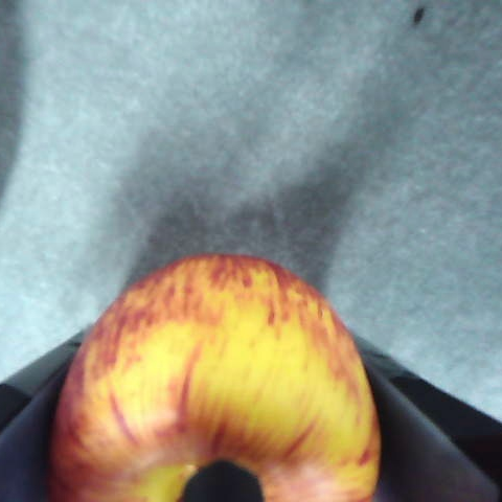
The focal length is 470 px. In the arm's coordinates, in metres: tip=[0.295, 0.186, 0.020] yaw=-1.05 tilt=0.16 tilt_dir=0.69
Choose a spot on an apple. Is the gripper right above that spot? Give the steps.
Apple: pixel (222, 360)
Where the gripper would land: (214, 340)
Gap right in the image ~ 0.003 m
Gap up in the image ~ 0.019 m (measured in the arm's xy plane; from this camera angle, the point appears below the landing spot)
Image right, in the arm's axes = (cos(yaw), sin(yaw)) = (cos(-1.05), sin(-1.05)) = (0.498, -0.867)
Image up, in the arm's axes = (-sin(yaw), cos(yaw)) = (0.867, 0.498)
Move = gap right * image right + gap up * image up = 0.003 * (0.498, -0.867) + 0.019 * (0.867, 0.498) = (0.018, 0.007) m
New position = tip + move = (0.295, 0.186) + (0.018, 0.007) = (0.313, 0.193) m
Distance to move = sqrt(0.018**2 + 0.007**2) = 0.019 m
Lined up (within 0.02 m)? 0.019 < 0.02, so yes
